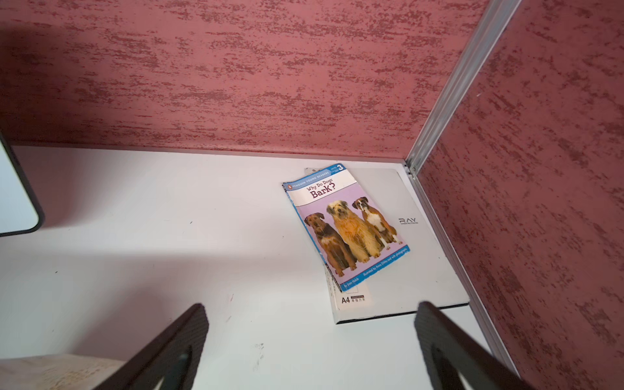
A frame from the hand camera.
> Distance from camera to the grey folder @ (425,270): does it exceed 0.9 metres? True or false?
False.
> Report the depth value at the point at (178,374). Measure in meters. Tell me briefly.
It's 0.080 metres away.
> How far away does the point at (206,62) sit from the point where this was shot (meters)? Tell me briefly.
It's roughly 0.430 metres from the lens.
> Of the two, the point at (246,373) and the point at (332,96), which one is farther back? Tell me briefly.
The farther one is the point at (332,96).
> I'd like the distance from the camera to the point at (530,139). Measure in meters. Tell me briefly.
It's about 0.350 metres away.
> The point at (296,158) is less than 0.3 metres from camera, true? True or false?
False.
